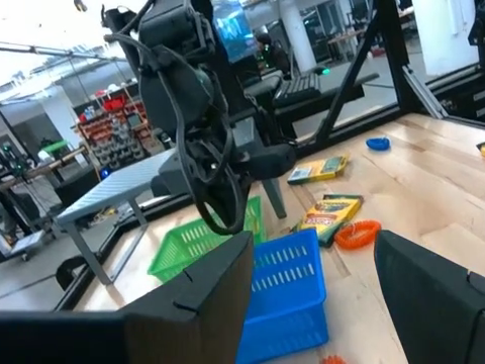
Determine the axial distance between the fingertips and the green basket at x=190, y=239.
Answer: 0.338 m.
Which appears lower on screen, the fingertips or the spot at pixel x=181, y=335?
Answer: The spot at pixel x=181, y=335.
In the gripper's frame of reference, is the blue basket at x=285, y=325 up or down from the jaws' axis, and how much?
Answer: Down: 0.142 m.
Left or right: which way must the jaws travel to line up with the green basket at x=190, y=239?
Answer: Left.
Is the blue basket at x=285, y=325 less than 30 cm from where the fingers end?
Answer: Yes.
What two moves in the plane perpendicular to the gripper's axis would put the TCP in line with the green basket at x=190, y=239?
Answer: Left: 0.156 m and down: 0.189 m.
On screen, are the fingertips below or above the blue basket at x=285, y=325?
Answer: Above.
